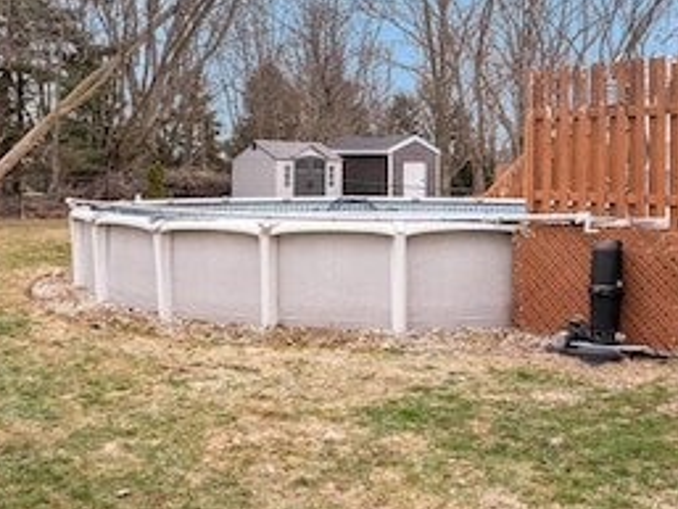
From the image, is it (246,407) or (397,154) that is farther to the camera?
(397,154)

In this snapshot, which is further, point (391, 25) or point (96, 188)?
point (391, 25)

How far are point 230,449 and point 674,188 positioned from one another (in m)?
3.63

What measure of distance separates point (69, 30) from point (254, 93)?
1108cm

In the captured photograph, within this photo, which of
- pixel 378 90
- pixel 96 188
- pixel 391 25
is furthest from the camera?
pixel 378 90

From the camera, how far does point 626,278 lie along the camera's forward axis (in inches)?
237

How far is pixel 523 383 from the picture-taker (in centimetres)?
523

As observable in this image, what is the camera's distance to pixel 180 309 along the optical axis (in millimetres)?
6786

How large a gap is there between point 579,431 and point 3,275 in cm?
711

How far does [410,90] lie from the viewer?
3088 cm

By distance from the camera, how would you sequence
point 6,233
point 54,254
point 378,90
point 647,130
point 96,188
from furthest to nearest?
point 378,90 > point 96,188 > point 6,233 > point 54,254 > point 647,130

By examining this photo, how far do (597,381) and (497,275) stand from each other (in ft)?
4.76

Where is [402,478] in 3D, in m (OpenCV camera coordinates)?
(0.26, 0.94, 3.64)

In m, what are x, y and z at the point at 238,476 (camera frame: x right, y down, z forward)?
(-0.43, 0.94, 3.64)

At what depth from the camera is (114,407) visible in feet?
15.2

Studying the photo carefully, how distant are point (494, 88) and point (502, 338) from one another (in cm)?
1967

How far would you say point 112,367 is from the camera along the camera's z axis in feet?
18.0

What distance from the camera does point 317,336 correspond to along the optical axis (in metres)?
6.33

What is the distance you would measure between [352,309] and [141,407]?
7.29 ft

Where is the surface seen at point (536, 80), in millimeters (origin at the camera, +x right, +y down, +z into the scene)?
(1574, -1401, 6561)

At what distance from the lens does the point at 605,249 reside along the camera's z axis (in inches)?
231

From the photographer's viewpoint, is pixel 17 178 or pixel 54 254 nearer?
pixel 54 254

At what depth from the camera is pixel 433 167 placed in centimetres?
2416
